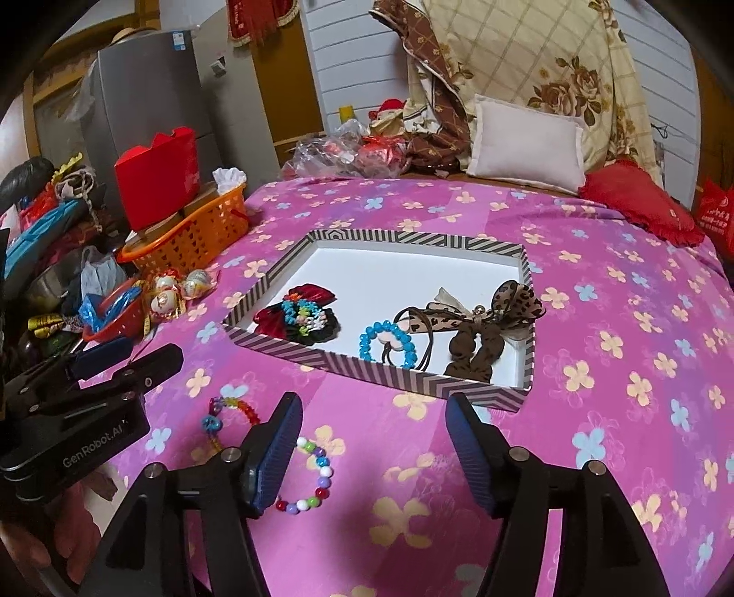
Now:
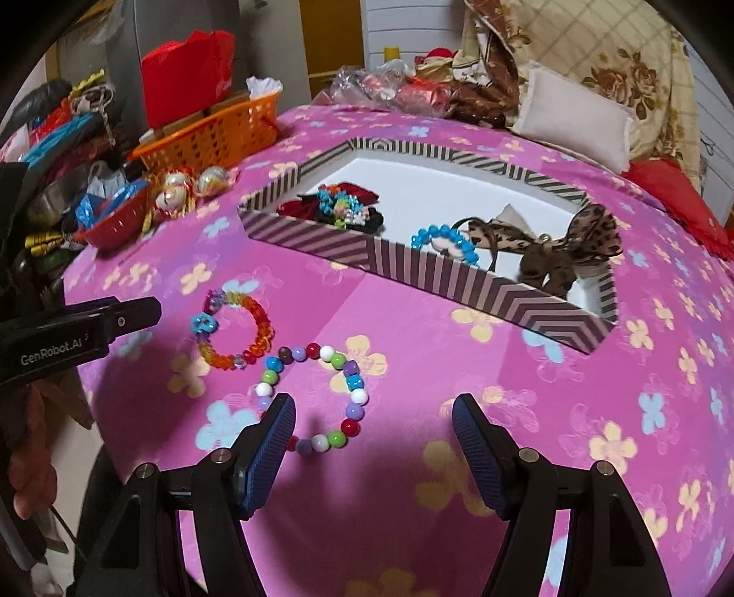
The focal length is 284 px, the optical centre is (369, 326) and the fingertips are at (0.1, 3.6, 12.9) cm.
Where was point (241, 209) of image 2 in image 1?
[224, 324]
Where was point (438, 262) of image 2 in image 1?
[373, 366]
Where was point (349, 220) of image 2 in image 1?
[310, 326]
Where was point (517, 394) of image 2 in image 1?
[446, 457]
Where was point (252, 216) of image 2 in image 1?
[233, 331]
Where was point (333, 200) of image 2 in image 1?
[296, 310]
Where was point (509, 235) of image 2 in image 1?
[443, 317]
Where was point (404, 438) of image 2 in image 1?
[361, 496]
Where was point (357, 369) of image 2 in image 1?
[324, 452]
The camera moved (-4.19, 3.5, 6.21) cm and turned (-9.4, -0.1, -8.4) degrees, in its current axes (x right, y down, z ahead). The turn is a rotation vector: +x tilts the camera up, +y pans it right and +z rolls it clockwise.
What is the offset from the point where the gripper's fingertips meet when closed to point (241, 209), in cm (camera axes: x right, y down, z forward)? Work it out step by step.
In image 1: (224, 324)
Lens distortion: too large to triangulate
Estimated depth ≈ 23.2 cm
Right of the camera ≈ -12.0 cm
Down from the camera ≈ -11.0 cm
From the fingertips = (right, down, depth) − fingertips = (-12.0, -11.0, 23.2) − (0.1, 3.6, 12.9) = (-12.1, -14.6, 10.3) cm
Would closing now pinch that exact spot? no
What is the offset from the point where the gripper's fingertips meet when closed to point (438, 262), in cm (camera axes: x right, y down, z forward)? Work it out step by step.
In image 1: (373, 366)
Lens distortion: small
Corrected for the turn = (373, 366) rotated by (9.4, 0.1, 8.4) degrees = (371, 319)
Parallax in x = 371 − 438 = -67 px
Pixels from centre = 371 − 369 = 2 px
Depth = (focal length × move right − pixels from centre × move ahead) ÷ parallax = (284 × (-4.19) − 2 × 6.21) ÷ (-67) = (-1189.96 − 12.42) ÷ (-67) = -1202.38 ÷ (-67) = 17.9 cm
Right of the camera ≈ 4.6 cm
Down from the camera ≈ -4.2 cm
From the fingertips = (right, down, depth) − fingertips = (4.6, -4.2, 17.9) − (0.1, 3.6, 12.9) = (4.5, -7.8, 5.0) cm
Would closing now pinch that exact spot? no
